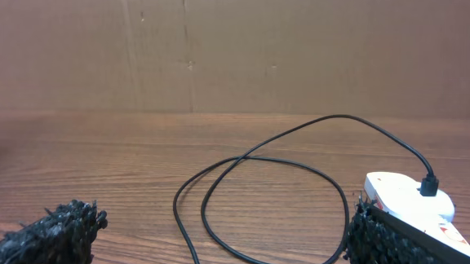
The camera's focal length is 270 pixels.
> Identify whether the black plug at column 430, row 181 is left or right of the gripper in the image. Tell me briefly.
Right, that's it.
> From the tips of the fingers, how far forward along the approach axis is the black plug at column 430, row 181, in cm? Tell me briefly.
About 15.2 centimetres.
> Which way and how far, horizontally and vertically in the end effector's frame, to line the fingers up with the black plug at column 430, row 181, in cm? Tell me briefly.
Go 21.3 centimetres right and 10.2 centimetres down.
